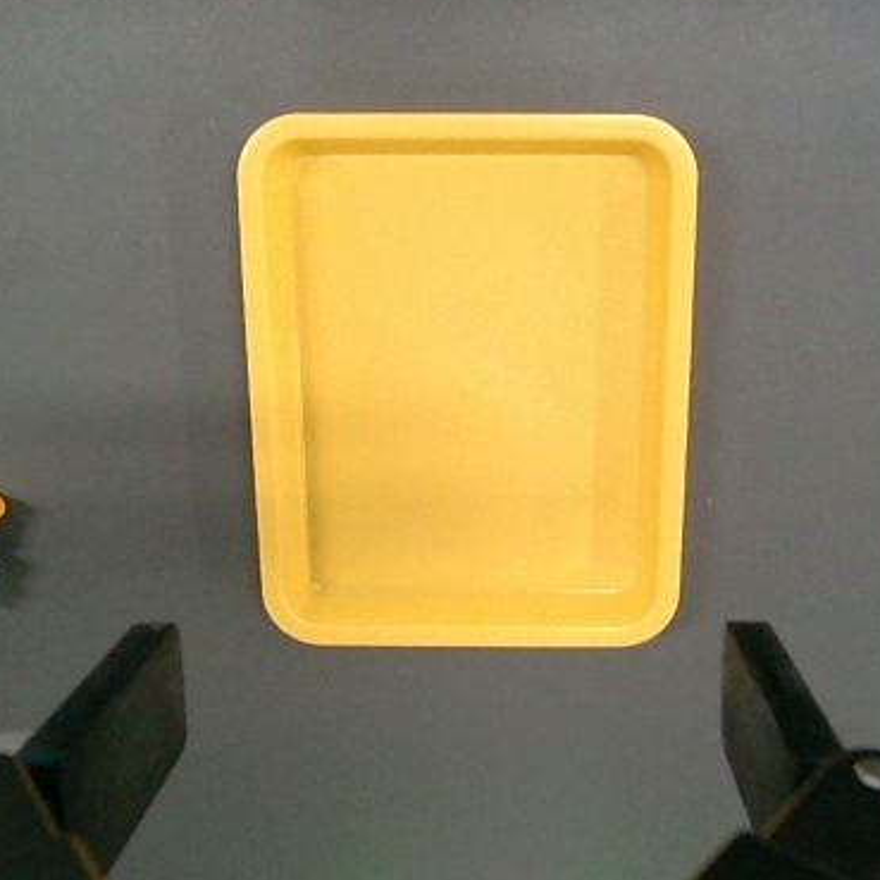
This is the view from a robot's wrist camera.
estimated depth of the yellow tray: 58.3 cm
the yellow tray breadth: 26.5 cm
